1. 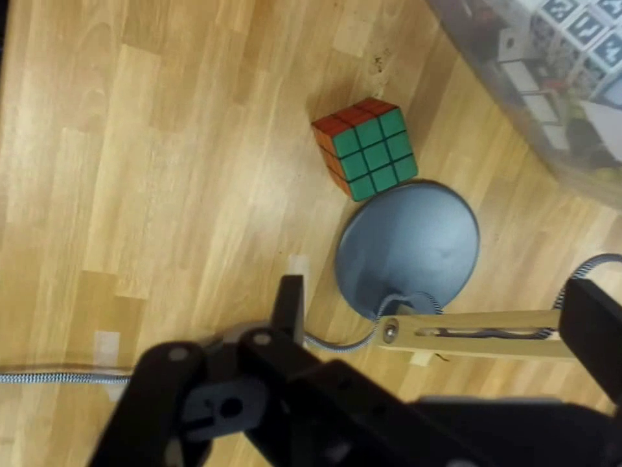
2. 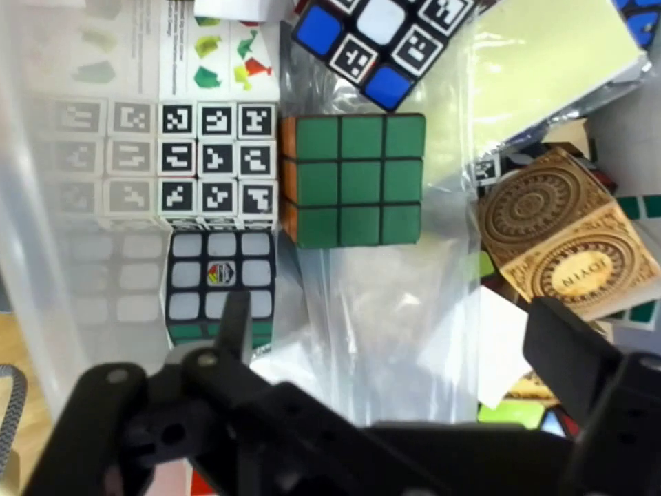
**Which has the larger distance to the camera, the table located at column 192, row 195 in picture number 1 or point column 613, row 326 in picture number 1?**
Looks like the table located at column 192, row 195 in picture number 1.

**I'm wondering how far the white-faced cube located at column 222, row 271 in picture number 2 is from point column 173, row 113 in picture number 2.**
Around 78mm, point to point.

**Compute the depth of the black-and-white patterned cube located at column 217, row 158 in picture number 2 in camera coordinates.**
About 233mm.

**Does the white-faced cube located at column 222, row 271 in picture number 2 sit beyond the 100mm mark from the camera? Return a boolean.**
true

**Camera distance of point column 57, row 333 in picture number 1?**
Somewhere near 395mm.

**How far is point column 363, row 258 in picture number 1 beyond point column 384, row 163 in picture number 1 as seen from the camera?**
Around 88mm deeper.

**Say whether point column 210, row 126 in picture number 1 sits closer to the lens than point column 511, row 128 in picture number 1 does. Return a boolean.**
true

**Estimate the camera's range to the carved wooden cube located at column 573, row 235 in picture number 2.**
About 247mm.

